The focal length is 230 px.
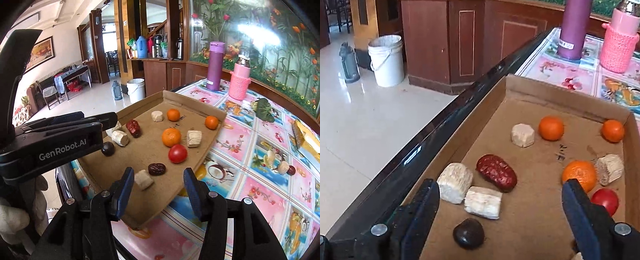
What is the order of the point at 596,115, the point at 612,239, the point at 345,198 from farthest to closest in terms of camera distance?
the point at 345,198
the point at 596,115
the point at 612,239

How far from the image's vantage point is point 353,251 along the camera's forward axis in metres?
0.067

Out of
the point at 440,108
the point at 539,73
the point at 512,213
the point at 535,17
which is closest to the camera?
the point at 512,213

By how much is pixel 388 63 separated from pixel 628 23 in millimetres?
1724

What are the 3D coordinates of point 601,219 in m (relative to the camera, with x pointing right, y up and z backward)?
(0.047, -0.036, -0.077)

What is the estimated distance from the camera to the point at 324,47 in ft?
9.008

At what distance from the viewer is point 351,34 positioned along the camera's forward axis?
3102 mm

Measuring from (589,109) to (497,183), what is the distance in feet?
0.630

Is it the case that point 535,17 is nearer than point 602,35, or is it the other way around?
point 602,35

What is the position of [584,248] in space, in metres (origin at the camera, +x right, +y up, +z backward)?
(0.040, -0.047, -0.076)

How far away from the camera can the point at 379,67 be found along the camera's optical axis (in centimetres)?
173.0

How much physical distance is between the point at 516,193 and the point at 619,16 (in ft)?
1.441

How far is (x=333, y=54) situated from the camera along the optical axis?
2.507m

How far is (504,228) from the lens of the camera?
7.78 inches

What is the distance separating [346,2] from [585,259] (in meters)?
4.527

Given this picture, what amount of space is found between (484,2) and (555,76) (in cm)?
116.6

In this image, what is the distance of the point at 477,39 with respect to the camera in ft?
4.949

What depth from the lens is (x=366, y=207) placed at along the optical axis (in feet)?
0.686

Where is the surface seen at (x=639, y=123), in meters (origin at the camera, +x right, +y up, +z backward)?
(0.264, 0.009, -0.322)

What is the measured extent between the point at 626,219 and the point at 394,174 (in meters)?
0.258

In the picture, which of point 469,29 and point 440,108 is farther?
point 440,108

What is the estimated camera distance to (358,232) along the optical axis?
7.28 inches
